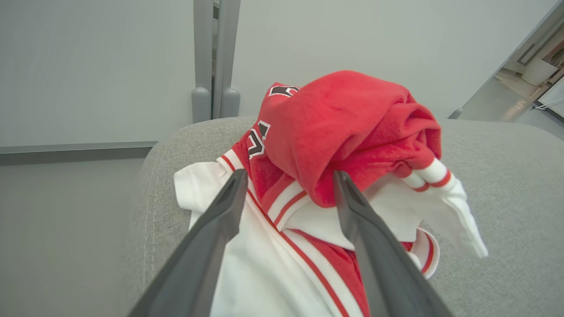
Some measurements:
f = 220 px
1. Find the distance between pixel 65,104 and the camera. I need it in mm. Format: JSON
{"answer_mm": 426}
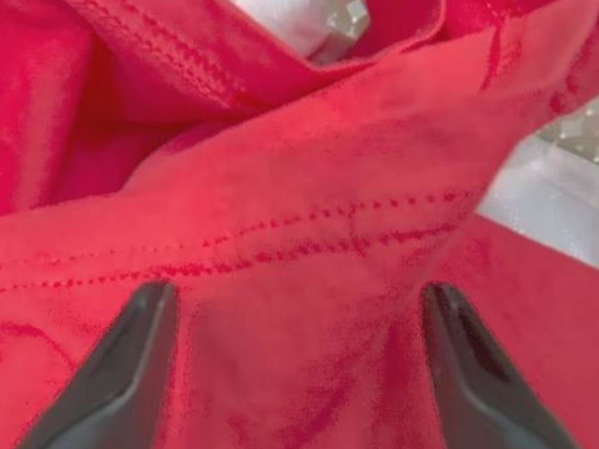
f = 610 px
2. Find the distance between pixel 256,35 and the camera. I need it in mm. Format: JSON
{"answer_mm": 127}
